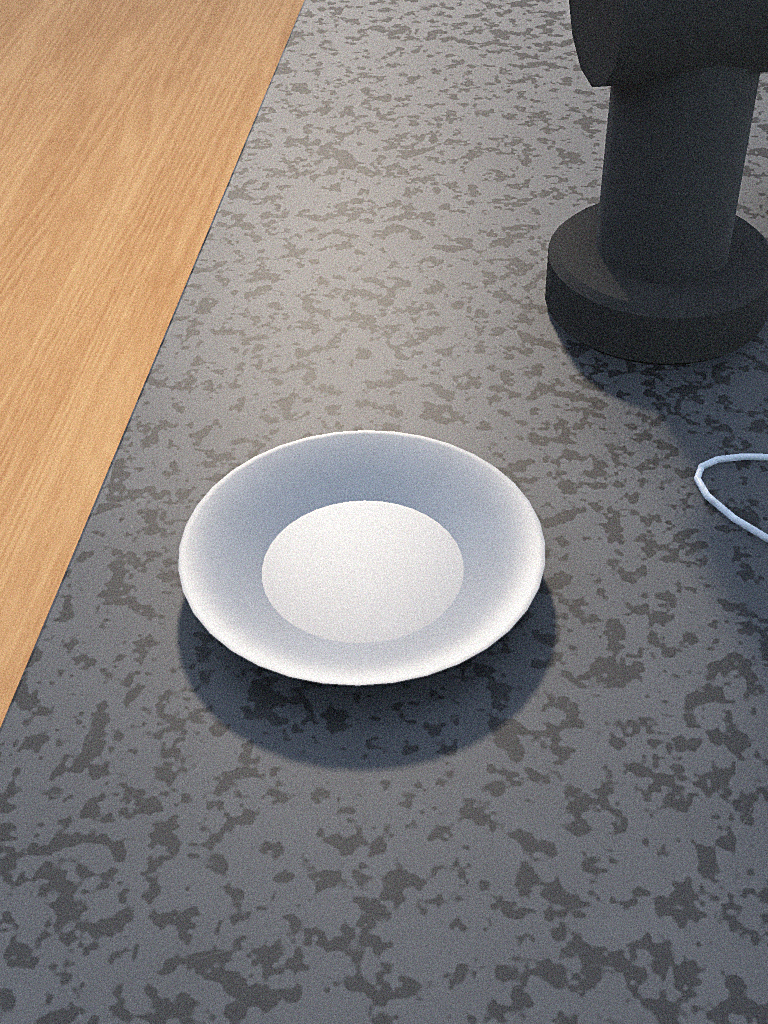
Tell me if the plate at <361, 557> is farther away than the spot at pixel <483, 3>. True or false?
False.
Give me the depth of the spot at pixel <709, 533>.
59.3 cm.
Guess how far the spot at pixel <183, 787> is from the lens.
49.8 cm.
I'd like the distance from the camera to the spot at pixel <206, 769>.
50.4 cm.
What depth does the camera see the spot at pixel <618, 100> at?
63.7 cm.
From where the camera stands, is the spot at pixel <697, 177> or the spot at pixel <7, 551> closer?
The spot at pixel <697, 177>.
